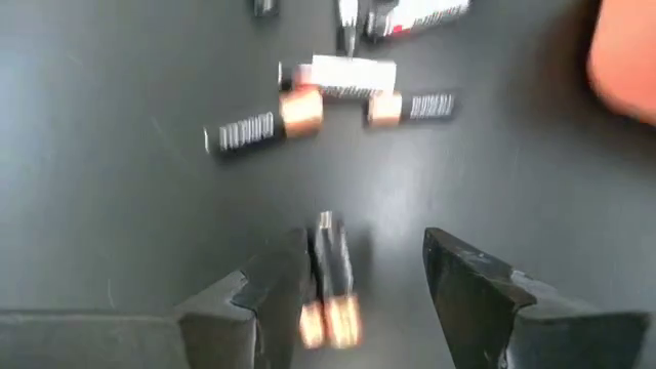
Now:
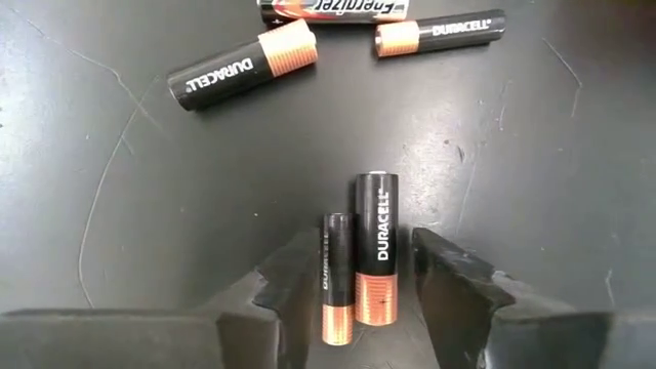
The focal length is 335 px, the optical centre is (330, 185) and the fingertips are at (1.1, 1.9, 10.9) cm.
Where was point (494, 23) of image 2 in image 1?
[456, 105]
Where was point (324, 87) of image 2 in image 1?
[324, 146]
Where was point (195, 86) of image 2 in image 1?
[226, 143]
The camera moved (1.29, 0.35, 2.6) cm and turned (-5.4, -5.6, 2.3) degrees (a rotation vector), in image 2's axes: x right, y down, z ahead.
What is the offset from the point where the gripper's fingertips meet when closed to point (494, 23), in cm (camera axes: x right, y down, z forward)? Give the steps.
Same point in image 1: (456, 105)
Lens distortion: small
Without the rotation = (456, 105) rotated by (5.4, 5.6, -2.3) degrees = (495, 60)
Parallax in y = 60 - 23 = 37 px
Pixels from centre = 60 - 185 = -125 px
Depth = (focal length * move down - pixels from centre * move ahead) / parallax = (335 * 0.35 - (-125) * 2.6) / 37 = (117.25 - (-325)) / 37 = 442.25 / 37 = 12.0 cm
Right of the camera ~ 5.9 cm
Down from the camera ~ -5.9 cm
From the fingertips = (right, down, depth) - fingertips = (5.9, -5.9, 12.0) - (1.1, 1.9, 10.9) = (4.8, -7.8, 1.1) cm
Is that point where the fingertips would close? no
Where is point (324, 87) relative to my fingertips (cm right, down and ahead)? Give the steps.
Same point in image 1: (324, 146)
Lens distortion: small
Without the rotation = (324, 146) rotated by (5.4, 5.6, -2.3) degrees = (355, 113)
Parallax in x = 355 - 324 = 31 px
Pixels from centre = 355 - 330 = 25 px
Depth = (focal length * move right - pixels from centre * move ahead) / parallax = (335 * 1.29 - 25 * 2.6) / 31 = (432.15 - 65) / 31 = 367.15 / 31 = 11.8 cm
Right of the camera = (x - centre x) * depth / focal length = (324 - 330) * 11.8 / 335 = -0.2 cm
Down from the camera = (y - centre y) * depth / focal length = (87 - 185) * 11.8 / 335 = -3.5 cm
From the fingertips = (right, down, depth) - fingertips = (-0.2, -3.5, 11.8) - (1.1, 1.9, 10.9) = (-1.3, -5.4, 0.9) cm
Is that point where the fingertips would close? no
